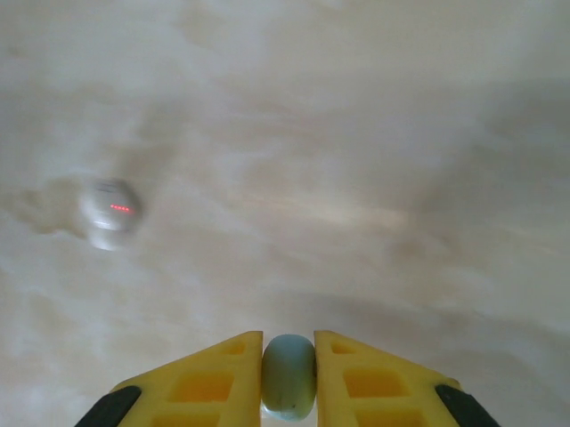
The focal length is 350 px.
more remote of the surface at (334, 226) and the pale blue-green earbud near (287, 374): surface at (334, 226)
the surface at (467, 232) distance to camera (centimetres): 9.7
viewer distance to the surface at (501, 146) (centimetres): 9.3
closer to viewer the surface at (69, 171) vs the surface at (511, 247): surface at (511, 247)
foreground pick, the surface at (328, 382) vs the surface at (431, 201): surface at (328, 382)
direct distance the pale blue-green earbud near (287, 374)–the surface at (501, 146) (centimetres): 8.1
